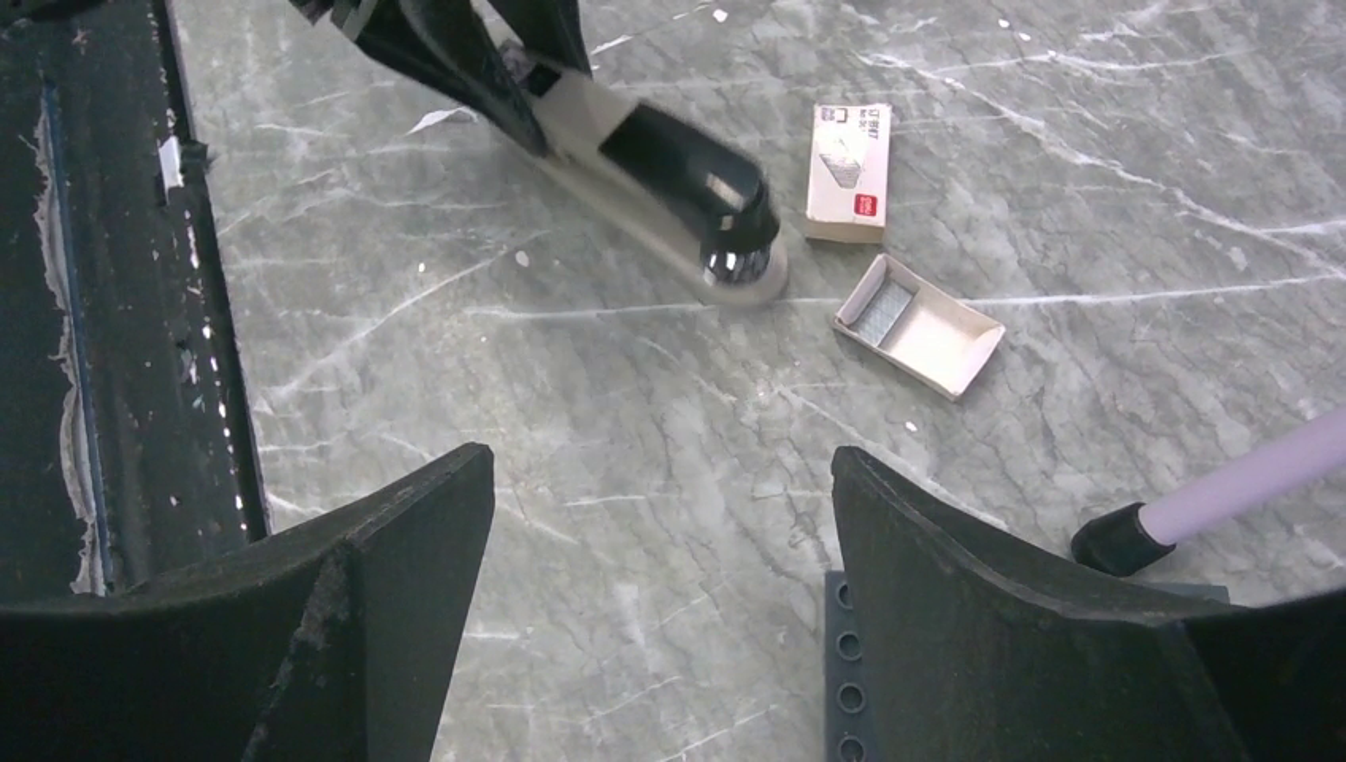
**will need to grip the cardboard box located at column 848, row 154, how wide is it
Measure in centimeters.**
3 cm.

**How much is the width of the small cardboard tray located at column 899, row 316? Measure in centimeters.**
3 cm.

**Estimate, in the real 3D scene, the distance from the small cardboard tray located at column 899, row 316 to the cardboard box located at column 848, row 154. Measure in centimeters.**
7 cm.

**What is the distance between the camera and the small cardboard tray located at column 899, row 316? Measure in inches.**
10 in.

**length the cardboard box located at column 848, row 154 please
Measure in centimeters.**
5 cm.

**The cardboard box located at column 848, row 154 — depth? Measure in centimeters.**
27 cm.

